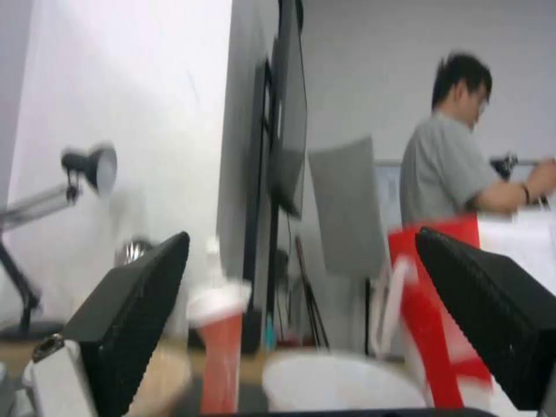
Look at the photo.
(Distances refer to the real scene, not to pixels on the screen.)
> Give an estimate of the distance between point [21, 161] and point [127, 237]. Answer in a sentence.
distance from point [21, 161] to point [127, 237] is roughly 525 millimetres
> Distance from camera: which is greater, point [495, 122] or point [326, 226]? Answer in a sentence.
From the camera's viewpoint, the farther of point [495, 122] and point [326, 226] is point [495, 122].
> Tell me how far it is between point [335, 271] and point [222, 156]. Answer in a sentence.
Taking depth into account, point [335, 271] and point [222, 156] are 1420 millimetres apart.
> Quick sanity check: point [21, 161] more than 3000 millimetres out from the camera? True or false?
false
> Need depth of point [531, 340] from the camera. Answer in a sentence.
From the lens, point [531, 340] is about 70 millimetres away.
